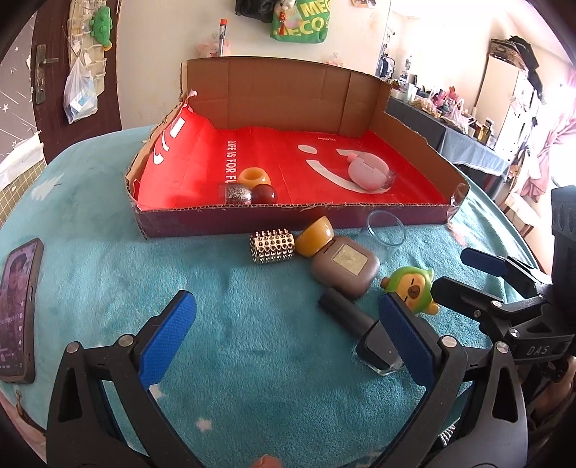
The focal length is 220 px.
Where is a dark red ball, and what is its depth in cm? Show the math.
Pixel: (265, 194)
Edges: (251, 194), (277, 194)
Span in pixels = 277 - 251 = 26 px
Physical span ≈ 2.3 cm
Distance = focal length * physical span / span in pixels = 220 * 2.3 / 26 = 19.5 cm
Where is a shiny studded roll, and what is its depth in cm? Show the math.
Pixel: (273, 246)
Edges: (250, 248), (294, 244)
Span in pixels = sqrt((294 - 250)^2 + (248 - 244)^2) = 44 px
Physical span ≈ 3.3 cm
Distance = focal length * physical span / span in pixels = 220 * 3.3 / 44 = 16.5 cm
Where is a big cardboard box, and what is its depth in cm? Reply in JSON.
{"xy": [292, 96], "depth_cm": 33.8}
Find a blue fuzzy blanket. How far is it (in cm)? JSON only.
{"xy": [265, 374], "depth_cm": 11.3}
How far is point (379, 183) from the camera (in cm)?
25.5
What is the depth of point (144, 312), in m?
0.13
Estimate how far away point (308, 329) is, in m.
0.14
